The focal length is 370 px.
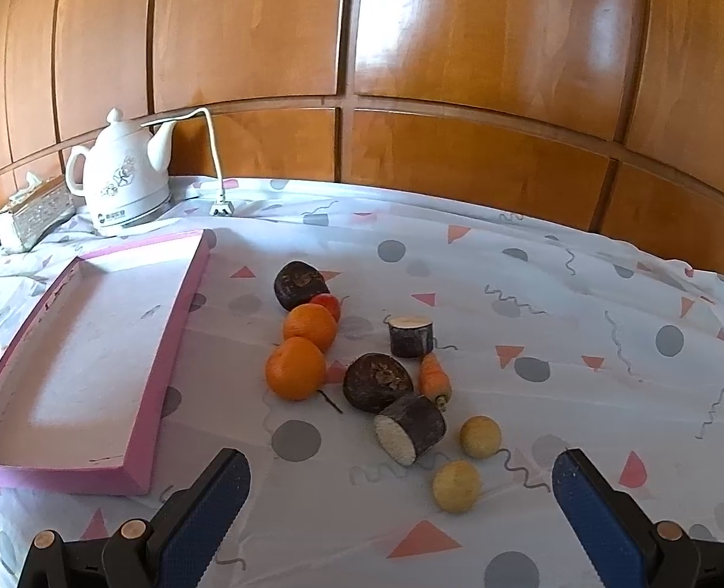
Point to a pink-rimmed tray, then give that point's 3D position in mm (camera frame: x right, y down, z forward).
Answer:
(168, 336), at (-144, 27, 246)

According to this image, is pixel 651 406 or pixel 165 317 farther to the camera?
pixel 165 317

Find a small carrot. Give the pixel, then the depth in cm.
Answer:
[434, 375], 23.6 cm

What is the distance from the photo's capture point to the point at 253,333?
0.953ft

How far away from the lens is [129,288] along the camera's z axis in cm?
33.9

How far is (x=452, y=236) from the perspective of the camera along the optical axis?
0.40m

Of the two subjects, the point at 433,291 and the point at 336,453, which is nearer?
the point at 336,453

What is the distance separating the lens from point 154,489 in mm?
166

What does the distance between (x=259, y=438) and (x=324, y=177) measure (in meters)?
0.43

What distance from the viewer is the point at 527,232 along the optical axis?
0.46 meters

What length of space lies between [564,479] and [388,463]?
128 mm

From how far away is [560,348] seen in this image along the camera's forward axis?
0.29m

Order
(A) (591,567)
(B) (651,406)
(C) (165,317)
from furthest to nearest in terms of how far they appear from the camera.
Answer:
(C) (165,317)
(B) (651,406)
(A) (591,567)

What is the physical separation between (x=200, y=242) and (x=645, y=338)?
1.475 ft

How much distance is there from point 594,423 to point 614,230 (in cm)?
36.3

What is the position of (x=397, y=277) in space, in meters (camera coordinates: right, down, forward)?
(0.036, -0.017, 0.370)

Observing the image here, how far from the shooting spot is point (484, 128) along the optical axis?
0.44 metres

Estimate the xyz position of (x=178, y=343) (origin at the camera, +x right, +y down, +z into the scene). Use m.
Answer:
(-0.147, 0.035, 0.266)

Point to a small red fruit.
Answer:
[328,303]

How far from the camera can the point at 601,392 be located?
24.1cm
